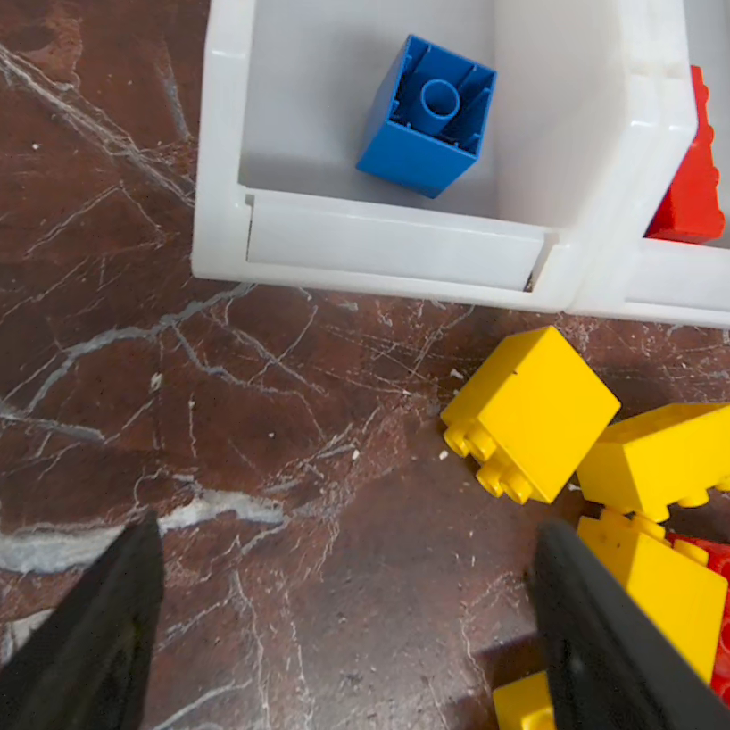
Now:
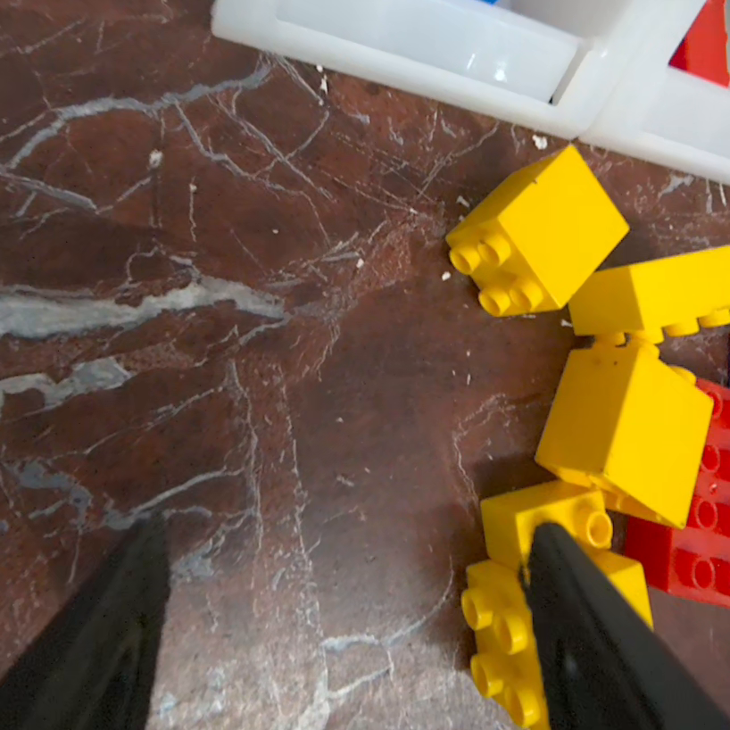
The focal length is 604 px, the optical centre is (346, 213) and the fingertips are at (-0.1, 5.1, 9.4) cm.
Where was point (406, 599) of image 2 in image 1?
out of view
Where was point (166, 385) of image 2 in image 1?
[175, 604]
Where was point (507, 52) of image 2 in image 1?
[473, 254]
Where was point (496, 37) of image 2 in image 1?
[460, 243]
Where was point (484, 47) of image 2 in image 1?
[449, 254]
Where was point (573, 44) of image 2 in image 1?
[540, 236]
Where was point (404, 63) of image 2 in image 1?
[374, 277]
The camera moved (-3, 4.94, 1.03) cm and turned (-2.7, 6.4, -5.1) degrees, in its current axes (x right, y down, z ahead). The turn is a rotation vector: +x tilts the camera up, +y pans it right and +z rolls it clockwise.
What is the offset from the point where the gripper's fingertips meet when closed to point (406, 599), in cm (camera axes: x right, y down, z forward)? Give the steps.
Match in image 1: out of view, so can't triangulate
Estimated depth: about 17.5 cm
Right of the camera: about 1.7 cm
Down from the camera: about 10.5 cm
Offset = (right, down, depth) - fingertips = (1.7, 10.5, 17.5) - (-0.1, 5.1, 9.4) = (1.8, 5.4, 8.1) cm
Is that point where the fingertips would close? no
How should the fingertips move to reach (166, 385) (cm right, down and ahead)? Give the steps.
Match in image 1: (175, 604)
Lens distortion: small, but non-square pixels can throw off triangulation
Estimated depth: about 16.4 cm
Right of the camera: about -4.9 cm
Down from the camera: about 4.4 cm
Offset = (right, down, depth) - fingertips = (-4.9, 4.4, 16.4) - (-0.1, 5.1, 9.4) = (-4.8, -0.7, 7.0) cm
Is that point where the fingertips would close? no
